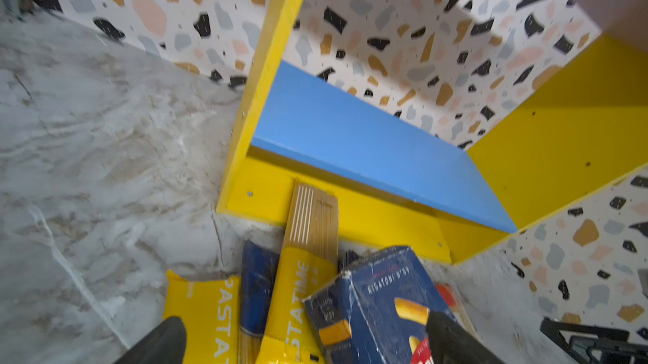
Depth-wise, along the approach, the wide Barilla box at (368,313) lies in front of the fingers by 8.6 centimetres.
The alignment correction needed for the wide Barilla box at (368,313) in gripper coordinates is 5.6 centimetres to the right and 9.8 centimetres down.
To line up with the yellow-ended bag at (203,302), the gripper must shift left.
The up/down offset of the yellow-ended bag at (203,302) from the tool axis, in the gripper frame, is 12.2 centimetres down.
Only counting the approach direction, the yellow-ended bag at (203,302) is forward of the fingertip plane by 11.9 centimetres.
